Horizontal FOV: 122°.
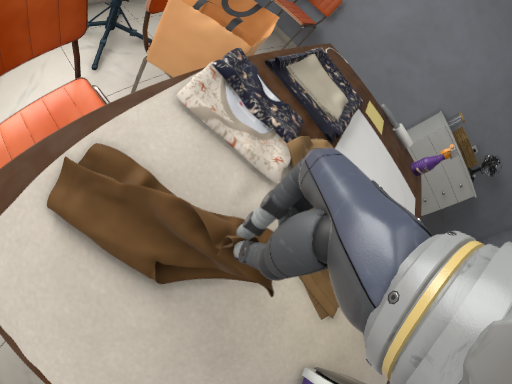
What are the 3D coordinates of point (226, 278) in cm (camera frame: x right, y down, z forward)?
(-3.4, 10.1, 26.6)

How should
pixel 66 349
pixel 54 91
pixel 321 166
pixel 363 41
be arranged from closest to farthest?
pixel 321 166
pixel 66 349
pixel 54 91
pixel 363 41

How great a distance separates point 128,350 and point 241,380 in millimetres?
137

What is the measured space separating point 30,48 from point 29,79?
0.819 m

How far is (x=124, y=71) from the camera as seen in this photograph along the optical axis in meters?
1.083

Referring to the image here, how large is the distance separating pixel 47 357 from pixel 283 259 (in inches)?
9.56

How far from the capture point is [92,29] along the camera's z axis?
102.1 cm

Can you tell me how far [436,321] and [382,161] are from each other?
746 mm

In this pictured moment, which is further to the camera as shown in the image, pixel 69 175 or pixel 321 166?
pixel 69 175

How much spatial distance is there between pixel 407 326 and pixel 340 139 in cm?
55.9

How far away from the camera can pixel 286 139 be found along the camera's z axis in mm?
390

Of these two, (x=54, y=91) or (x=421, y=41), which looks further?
(x=421, y=41)

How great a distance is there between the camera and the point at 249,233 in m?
0.182

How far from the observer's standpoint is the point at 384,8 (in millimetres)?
1551

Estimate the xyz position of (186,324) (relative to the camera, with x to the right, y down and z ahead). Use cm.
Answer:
(-7.4, 14.1, 22.1)

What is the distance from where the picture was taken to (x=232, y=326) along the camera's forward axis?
0.249 metres

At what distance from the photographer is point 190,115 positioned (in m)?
0.320

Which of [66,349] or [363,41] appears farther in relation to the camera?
[363,41]

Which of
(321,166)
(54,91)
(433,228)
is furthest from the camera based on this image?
(433,228)

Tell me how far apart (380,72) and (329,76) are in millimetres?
1835

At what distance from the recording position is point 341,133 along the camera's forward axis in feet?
1.803

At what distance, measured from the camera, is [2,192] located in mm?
149

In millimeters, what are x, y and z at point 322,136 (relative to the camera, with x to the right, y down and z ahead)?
(147, -123, 509)
